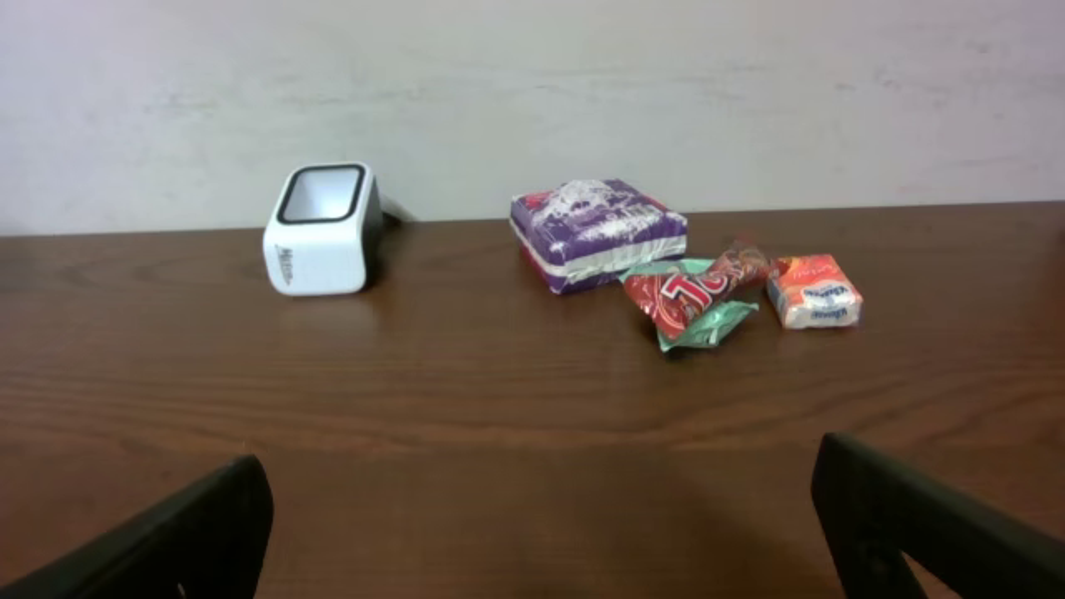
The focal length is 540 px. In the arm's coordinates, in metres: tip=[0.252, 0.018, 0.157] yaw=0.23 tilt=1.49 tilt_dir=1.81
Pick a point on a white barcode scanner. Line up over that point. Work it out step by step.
White barcode scanner: pixel (326, 223)
Where the gripper would land: below the image
Error right in the image ~ -0.184 m
Error up in the image ~ 0.379 m
Image right, in the arm's axes = (cos(yaw), sin(yaw)) = (cos(0.23), sin(0.23)) = (0.974, 0.228)
Image up, in the arm's axes = (-sin(yaw), cos(yaw)) = (-0.228, 0.974)
Move = error right * image right + error up * image up = -0.184 * (0.974, 0.228) + 0.379 * (-0.228, 0.974) = (-0.266, 0.327) m
Goal = tip + move = (0.252, 0.018) + (-0.266, 0.327) = (-0.014, 0.345) m
Distance to move = sqrt((-0.266)**2 + 0.327**2) = 0.422 m
Lined up already (within 0.02 m)? 0.422 >= 0.02, so no
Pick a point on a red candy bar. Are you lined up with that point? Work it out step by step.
Red candy bar: pixel (678, 293)
Where the gripper would land: below the image
Error right in the image ~ 0.090 m
Error up in the image ~ 0.241 m
Image right, in the arm's axes = (cos(yaw), sin(yaw)) = (cos(0.23), sin(0.23)) = (0.974, 0.228)
Image up, in the arm's axes = (-sin(yaw), cos(yaw)) = (-0.228, 0.974)
Move = error right * image right + error up * image up = 0.090 * (0.974, 0.228) + 0.241 * (-0.228, 0.974) = (0.033, 0.255) m
Goal = tip + move = (0.252, 0.018) + (0.033, 0.255) = (0.285, 0.273) m
Distance to move = sqrt(0.033**2 + 0.255**2) = 0.257 m
Lined up (within 0.02 m)? 0.257 >= 0.02, so no
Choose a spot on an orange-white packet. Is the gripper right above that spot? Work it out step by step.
Orange-white packet: pixel (816, 297)
Where the gripper would land: below the image
Error right in the image ~ 0.205 m
Error up in the image ~ 0.285 m
Image right, in the arm's axes = (cos(yaw), sin(yaw)) = (cos(0.23), sin(0.23)) = (0.974, 0.228)
Image up, in the arm's axes = (-sin(yaw), cos(yaw)) = (-0.228, 0.974)
Move = error right * image right + error up * image up = 0.205 * (0.974, 0.228) + 0.285 * (-0.228, 0.974) = (0.135, 0.324) m
Goal = tip + move = (0.252, 0.018) + (0.135, 0.324) = (0.387, 0.342) m
Distance to move = sqrt(0.135**2 + 0.324**2) = 0.351 m
Lined up (within 0.02 m)? 0.351 >= 0.02, so no
